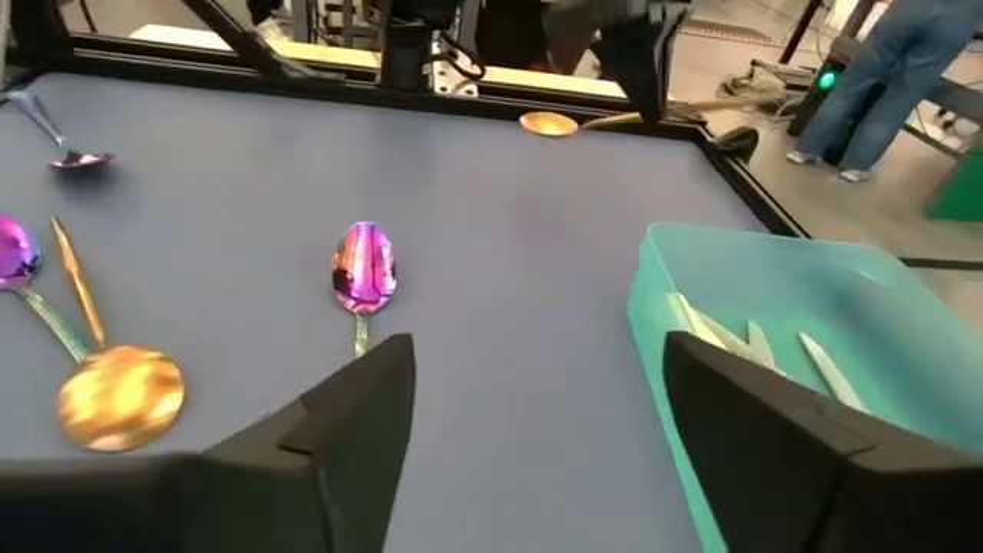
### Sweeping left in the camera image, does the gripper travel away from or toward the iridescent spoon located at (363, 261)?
toward

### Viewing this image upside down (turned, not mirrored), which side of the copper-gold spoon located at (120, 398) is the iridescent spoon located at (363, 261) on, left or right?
left

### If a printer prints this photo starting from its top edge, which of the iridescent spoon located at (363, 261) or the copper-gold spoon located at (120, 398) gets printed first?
the iridescent spoon

